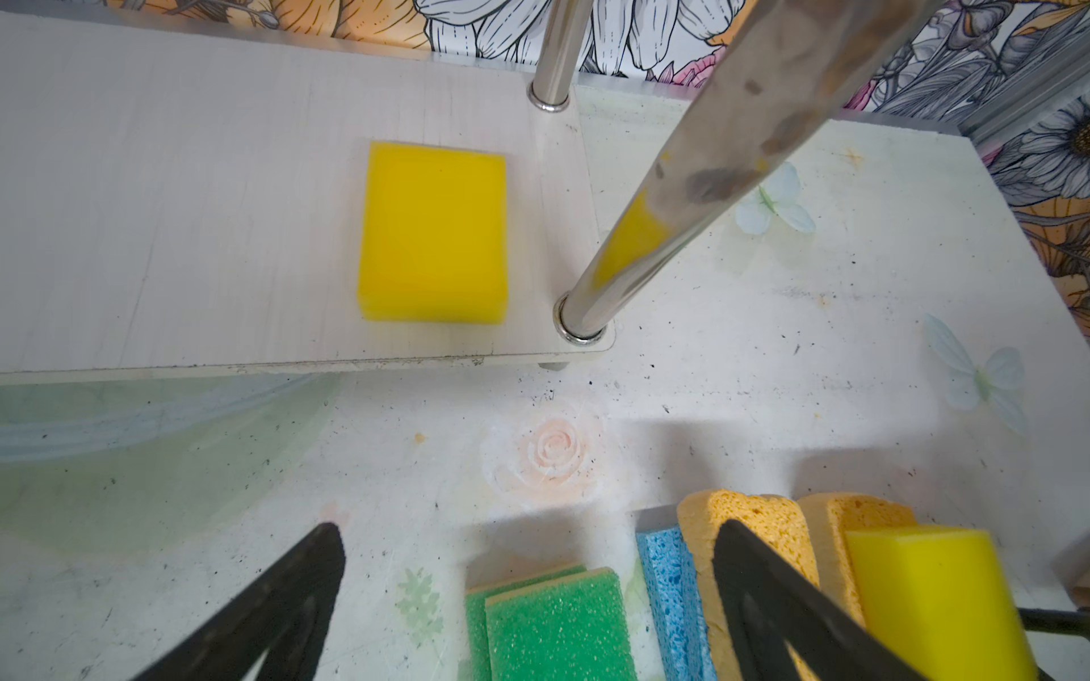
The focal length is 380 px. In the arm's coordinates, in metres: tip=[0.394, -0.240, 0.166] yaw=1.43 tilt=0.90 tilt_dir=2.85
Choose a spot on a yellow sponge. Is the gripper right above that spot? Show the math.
Yellow sponge: pixel (838, 512)
Spot straight below the gripper: (480, 526)
Error right in the picture ≈ 0.223 m
Error up in the picture ≈ 0.005 m
Picture right, in the arm's axes = (cos(yaw), sin(yaw)) = (cos(1.43), sin(1.43)) = (0.140, 0.990)
Picture up, in the arm's axes = (-sin(yaw), cos(yaw)) = (-0.990, 0.140)
Move = error right · picture right + error up · picture up = 0.223 · (0.140, 0.990) + 0.005 · (-0.990, 0.140) = (0.026, 0.221) m
Goal = tip + move = (0.394, -0.240) + (0.026, 0.221) = (0.420, -0.019) m
Distance to move = √(0.026² + 0.221²) = 0.223 m
Lined up (within 0.02 m)? 0.223 ≥ 0.02, so no
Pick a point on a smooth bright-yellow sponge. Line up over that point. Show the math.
Smooth bright-yellow sponge: pixel (433, 261)
Spot straight below the gripper: (480, 526)
Error right in the picture ≈ -0.035 m
Error up in the picture ≈ 0.111 m
Picture right, in the arm's axes = (cos(yaw), sin(yaw)) = (cos(1.43), sin(1.43)) = (0.140, 0.990)
Picture up, in the arm's axes = (-sin(yaw), cos(yaw)) = (-0.990, 0.140)
Move = error right · picture right + error up · picture up = -0.035 · (0.140, 0.990) + 0.111 · (-0.990, 0.140) = (-0.115, -0.019) m
Goal = tip + move = (0.394, -0.240) + (-0.115, -0.019) = (0.279, -0.259) m
Distance to move = √((-0.115)² + (-0.019)²) = 0.117 m
Already lined up (within 0.02 m)? 0.117 ≥ 0.02, so no
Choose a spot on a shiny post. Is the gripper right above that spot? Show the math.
Shiny post: pixel (808, 50)
Spot straight below the gripper: (480, 526)
Error right in the picture ≈ 0.047 m
Error up in the picture ≈ 0.089 m
Picture right, in the arm's axes = (cos(yaw), sin(yaw)) = (cos(1.43), sin(1.43)) = (0.140, 0.990)
Picture up, in the arm's axes = (-sin(yaw), cos(yaw)) = (-0.990, 0.140)
Move = error right · picture right + error up · picture up = 0.047 · (0.140, 0.990) + 0.089 · (-0.990, 0.140) = (-0.082, 0.059) m
Goal = tip + move = (0.394, -0.240) + (-0.082, 0.059) = (0.312, -0.181) m
Distance to move = √((-0.082)² + 0.059²) = 0.101 m
Lined up (within 0.02 m)? 0.101 ≥ 0.02, so no
